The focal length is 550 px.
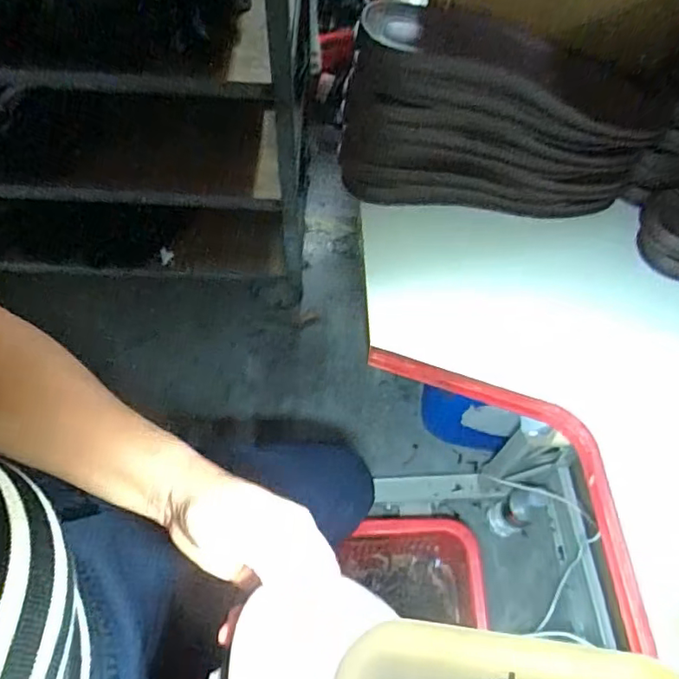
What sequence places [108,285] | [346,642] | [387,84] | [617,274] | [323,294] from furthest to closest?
[323,294], [108,285], [617,274], [387,84], [346,642]

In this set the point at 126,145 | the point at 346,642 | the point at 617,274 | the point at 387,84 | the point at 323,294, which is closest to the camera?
the point at 346,642

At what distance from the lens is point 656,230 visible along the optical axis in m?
0.516

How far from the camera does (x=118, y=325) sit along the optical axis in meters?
1.251

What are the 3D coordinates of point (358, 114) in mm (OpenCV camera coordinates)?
(17, -199, 489)

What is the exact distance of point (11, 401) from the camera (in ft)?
1.091

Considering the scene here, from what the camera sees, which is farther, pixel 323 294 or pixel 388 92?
pixel 323 294

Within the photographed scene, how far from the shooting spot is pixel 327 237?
4.900ft

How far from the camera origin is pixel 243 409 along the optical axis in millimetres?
1285

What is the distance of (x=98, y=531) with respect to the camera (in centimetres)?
43.4

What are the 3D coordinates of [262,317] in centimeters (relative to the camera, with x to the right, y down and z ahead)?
(-18.0, -5.1, 128.1)

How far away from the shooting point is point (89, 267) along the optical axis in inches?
47.71

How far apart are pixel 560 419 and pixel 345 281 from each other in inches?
38.49

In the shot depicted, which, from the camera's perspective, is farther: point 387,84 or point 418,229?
point 418,229

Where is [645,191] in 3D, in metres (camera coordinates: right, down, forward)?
(0.304, -0.147, 0.547)

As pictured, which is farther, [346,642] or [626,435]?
[626,435]

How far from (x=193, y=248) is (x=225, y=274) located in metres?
0.088

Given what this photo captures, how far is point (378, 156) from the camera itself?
520mm

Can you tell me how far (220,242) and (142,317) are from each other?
9.94 inches

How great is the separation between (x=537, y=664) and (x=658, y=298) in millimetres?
497

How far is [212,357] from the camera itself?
1.283 meters

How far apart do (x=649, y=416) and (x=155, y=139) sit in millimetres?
823

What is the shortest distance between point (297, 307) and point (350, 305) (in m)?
0.157
